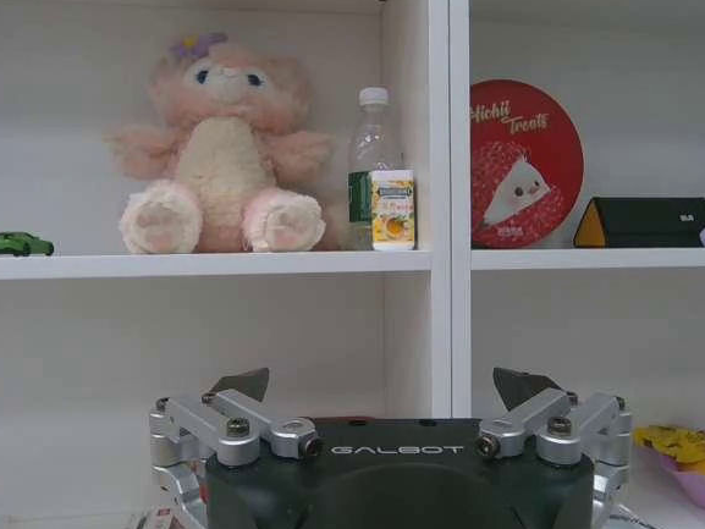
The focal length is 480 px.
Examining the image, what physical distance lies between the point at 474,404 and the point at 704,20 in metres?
0.641

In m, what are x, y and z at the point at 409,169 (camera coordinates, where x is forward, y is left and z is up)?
(0.503, -0.060, 0.100)

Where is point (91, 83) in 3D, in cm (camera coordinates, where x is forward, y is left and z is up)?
(61.8, 33.7, 23.3)

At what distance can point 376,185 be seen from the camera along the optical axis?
0.475 meters

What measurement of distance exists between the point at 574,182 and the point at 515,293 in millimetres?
175

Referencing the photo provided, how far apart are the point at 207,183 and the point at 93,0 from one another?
0.319 m

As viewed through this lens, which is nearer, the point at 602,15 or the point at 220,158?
the point at 220,158

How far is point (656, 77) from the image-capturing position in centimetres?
71.2

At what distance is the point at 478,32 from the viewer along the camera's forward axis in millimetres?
675

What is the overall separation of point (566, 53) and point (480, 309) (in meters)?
0.394

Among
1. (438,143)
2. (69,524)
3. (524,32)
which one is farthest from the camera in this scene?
(524,32)

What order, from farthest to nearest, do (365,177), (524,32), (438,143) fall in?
(524,32) → (365,177) → (438,143)

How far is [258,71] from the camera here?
21.84 inches

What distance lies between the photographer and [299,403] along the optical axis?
665 mm

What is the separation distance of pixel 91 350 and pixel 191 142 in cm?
31.2

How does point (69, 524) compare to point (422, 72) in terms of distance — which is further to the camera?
point (69, 524)

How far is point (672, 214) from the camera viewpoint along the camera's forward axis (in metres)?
0.625

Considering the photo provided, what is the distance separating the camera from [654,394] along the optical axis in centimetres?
72.9

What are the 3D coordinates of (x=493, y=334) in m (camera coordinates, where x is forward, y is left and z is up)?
(0.696, -0.204, -0.101)

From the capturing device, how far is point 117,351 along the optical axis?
634 millimetres

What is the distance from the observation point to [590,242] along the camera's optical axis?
634 mm

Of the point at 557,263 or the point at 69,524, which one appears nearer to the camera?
the point at 557,263

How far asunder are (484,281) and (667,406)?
359 mm
